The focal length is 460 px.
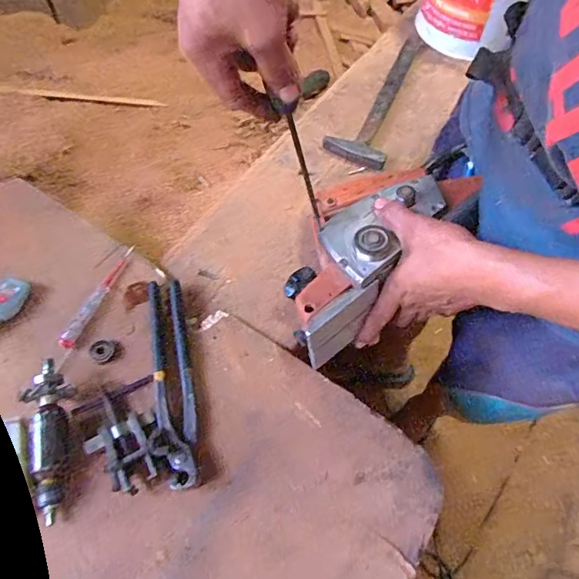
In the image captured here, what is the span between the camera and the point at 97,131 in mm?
779

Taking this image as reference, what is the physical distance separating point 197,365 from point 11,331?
0.20 m

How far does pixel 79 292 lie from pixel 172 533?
0.28 metres

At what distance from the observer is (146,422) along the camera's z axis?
0.44 m

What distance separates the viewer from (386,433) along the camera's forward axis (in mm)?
462

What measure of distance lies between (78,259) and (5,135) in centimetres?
32.5

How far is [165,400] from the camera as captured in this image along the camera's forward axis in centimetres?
45.5

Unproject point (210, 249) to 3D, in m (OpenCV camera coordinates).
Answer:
(-0.097, -0.050, 0.569)

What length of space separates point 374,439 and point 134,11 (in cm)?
110.0

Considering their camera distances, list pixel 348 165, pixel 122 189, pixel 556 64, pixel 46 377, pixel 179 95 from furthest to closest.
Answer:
pixel 179 95, pixel 122 189, pixel 348 165, pixel 46 377, pixel 556 64

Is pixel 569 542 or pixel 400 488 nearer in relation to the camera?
pixel 400 488

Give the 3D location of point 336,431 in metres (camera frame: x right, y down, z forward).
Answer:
(0.047, 0.142, 0.462)

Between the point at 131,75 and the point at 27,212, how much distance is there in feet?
1.56

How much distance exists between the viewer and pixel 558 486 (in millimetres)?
1187

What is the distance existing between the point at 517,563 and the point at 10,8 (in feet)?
5.47

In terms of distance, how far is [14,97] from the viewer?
783 millimetres

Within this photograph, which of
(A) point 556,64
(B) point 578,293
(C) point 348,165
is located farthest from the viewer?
(C) point 348,165

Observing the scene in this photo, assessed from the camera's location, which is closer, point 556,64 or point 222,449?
point 556,64

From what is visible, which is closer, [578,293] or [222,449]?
[578,293]

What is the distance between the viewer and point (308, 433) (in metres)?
0.46

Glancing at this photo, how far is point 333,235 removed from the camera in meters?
0.47

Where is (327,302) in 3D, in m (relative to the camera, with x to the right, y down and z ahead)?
(0.037, 0.012, 0.448)

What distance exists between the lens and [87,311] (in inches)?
19.51
